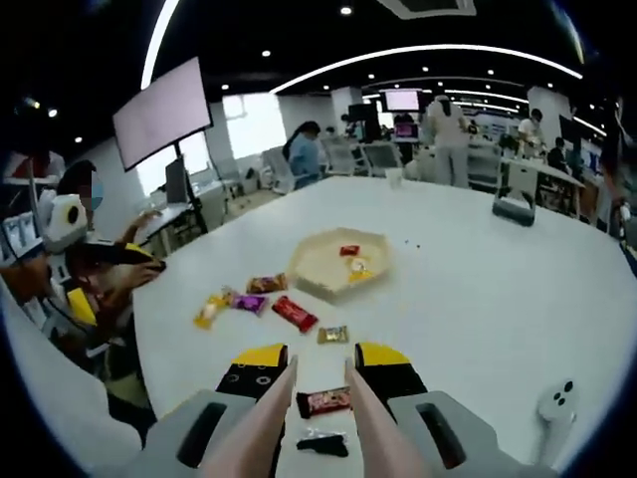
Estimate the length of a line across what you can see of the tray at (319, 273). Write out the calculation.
Physical size ~ 22.0 cm
Edge pixels: (293, 283), (384, 236)
Size in the image = sqrt((384 - 293)**2 + (283 - 236)**2) = 102 px
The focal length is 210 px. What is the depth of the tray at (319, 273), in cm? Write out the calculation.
Depth = focal length * physical size / size in the image = 210 * 22.0 / 102 = 45.3 cm
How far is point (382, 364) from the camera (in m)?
0.08
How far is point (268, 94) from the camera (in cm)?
447.6
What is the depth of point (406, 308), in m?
0.31
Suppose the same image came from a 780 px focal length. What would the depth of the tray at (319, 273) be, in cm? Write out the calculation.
Depth = focal length * physical size / size in the image = 780 * 22.0 / 102 = 168.2 cm
